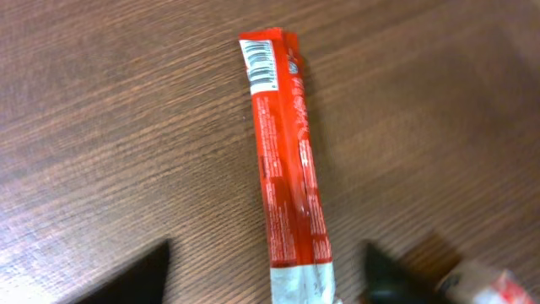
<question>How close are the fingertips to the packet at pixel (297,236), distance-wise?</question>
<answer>Approx. 28 mm</answer>
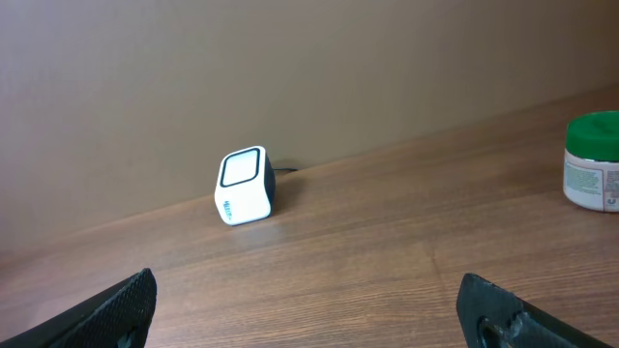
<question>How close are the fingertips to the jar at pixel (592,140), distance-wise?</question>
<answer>Approx. 341 mm</answer>
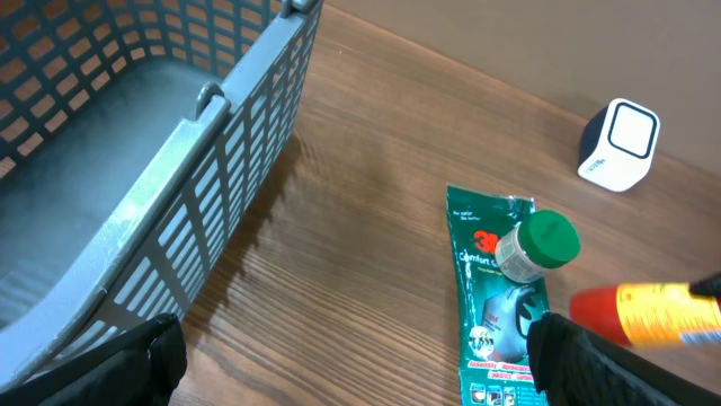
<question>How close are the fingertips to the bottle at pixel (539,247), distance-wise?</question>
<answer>Approx. 372 mm</answer>
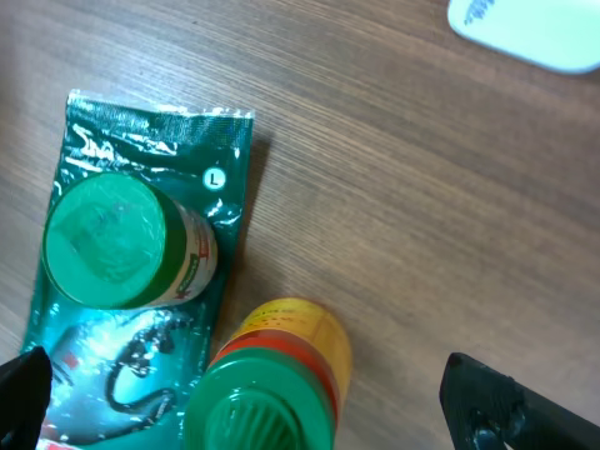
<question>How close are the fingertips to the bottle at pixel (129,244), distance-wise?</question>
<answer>Approx. 109 mm</answer>
